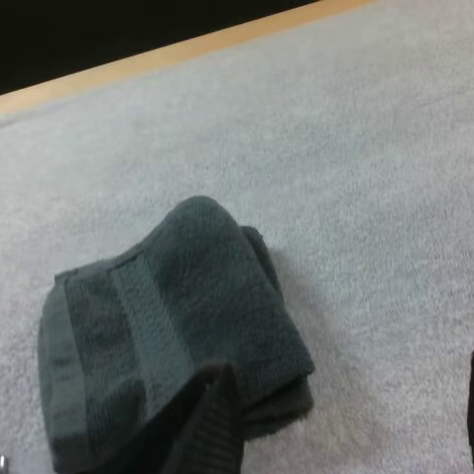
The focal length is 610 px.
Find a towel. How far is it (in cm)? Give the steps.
Pixel: (188, 303)
Opposite edges: (38, 362), (283, 303)
Size in the image = √((283 − 38)² + (362 − 303)²) = 252 px
Physical size ≈ 13.7 cm
Distance = focal length × physical size / size in the image = 610 × 13.7 / 252 = 33.2 cm
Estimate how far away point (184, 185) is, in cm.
44.7
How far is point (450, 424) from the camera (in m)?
0.293
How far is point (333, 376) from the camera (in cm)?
32.0
